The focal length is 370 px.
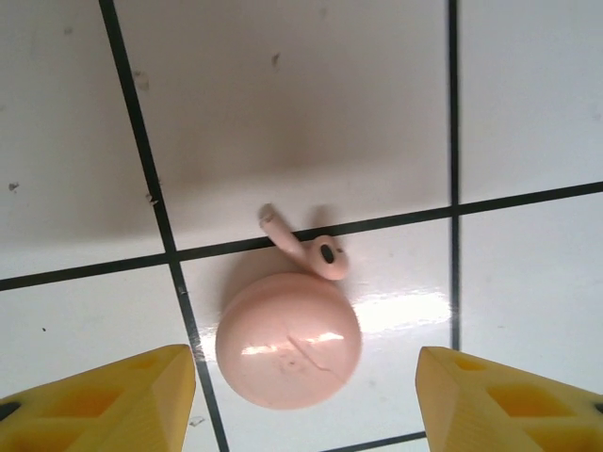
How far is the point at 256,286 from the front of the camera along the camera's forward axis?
126mm

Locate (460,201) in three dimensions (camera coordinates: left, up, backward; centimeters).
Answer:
(-5.7, 0.9, -13.1)

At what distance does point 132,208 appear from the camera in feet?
0.394

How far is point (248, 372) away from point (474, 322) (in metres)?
0.090

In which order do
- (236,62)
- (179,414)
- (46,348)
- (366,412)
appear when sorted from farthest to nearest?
(366,412) → (46,348) → (236,62) → (179,414)

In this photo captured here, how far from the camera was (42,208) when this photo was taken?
0.384ft

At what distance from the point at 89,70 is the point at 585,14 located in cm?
15.2

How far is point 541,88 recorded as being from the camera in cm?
12.2

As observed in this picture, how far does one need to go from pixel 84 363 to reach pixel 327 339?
0.090 metres

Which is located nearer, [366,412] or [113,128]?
[113,128]

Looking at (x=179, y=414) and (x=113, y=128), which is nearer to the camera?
(x=179, y=414)

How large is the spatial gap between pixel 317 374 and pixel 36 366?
10.2cm

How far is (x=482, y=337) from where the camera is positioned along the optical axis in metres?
0.150

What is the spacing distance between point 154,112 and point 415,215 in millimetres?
92

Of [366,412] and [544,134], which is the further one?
[366,412]

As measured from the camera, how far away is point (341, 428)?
157 mm

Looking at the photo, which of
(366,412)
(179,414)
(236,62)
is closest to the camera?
(179,414)

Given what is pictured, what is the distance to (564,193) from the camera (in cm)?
13.4

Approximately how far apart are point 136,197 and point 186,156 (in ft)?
0.069

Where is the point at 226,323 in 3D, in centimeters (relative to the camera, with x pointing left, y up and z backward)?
(2.4, -3.1, -12.2)

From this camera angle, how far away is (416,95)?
118 millimetres

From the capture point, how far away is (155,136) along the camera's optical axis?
114mm

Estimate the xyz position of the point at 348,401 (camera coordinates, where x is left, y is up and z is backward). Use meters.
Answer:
(-0.020, -0.071, -0.153)
